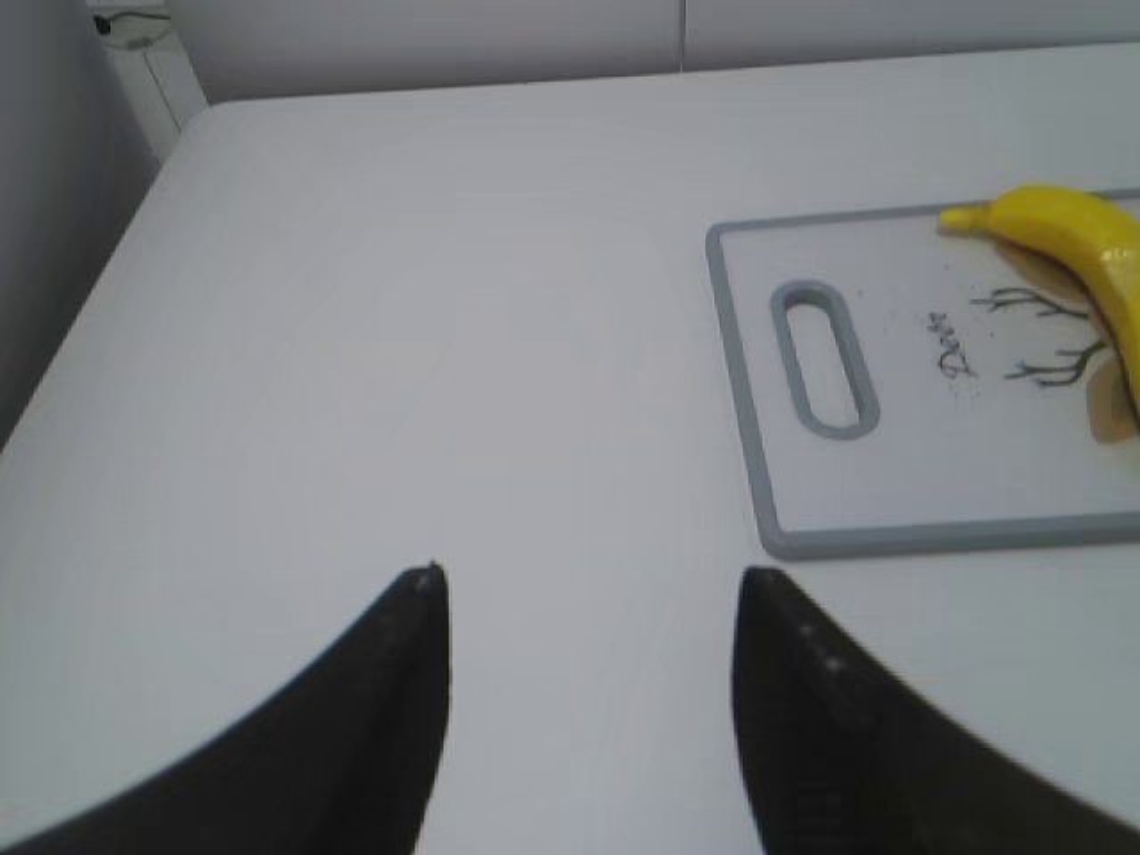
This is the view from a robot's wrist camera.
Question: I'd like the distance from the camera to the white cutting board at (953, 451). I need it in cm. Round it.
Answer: 41 centimeters

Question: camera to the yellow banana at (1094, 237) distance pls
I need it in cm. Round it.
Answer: 45 centimeters

